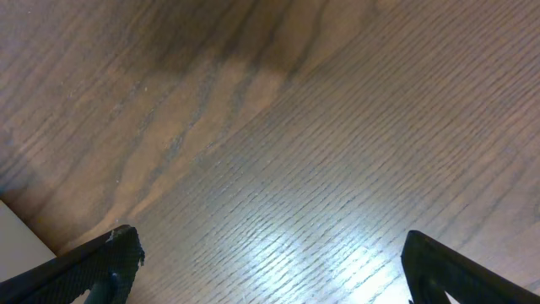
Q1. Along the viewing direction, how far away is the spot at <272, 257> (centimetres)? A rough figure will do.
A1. 20

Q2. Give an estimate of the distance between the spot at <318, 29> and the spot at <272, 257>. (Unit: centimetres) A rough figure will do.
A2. 16

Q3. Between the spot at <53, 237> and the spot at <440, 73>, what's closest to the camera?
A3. spot at <440, 73>

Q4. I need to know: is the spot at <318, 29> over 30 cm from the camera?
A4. no

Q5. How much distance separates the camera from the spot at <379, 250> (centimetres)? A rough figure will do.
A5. 20

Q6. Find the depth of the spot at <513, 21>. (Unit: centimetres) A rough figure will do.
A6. 17

